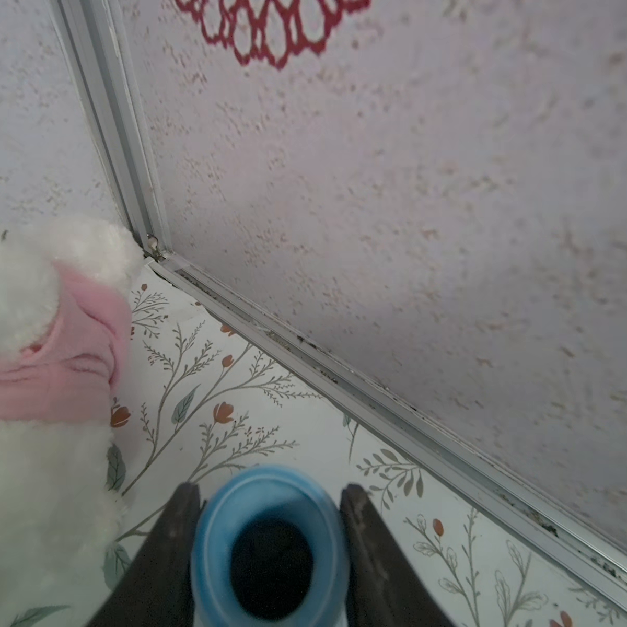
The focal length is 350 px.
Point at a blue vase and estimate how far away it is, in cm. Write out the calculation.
Position in the image: (269, 495)
Opposite edges: (194, 546), (346, 546)
Span in pixels = 346 - 194 = 152 px
True span ~ 3.4 cm
Depth = focal length * true span / span in pixels = 350 * 3.4 / 152 = 7.8 cm
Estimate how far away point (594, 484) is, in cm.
23.0
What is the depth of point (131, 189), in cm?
39.3
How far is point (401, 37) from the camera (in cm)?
17.4
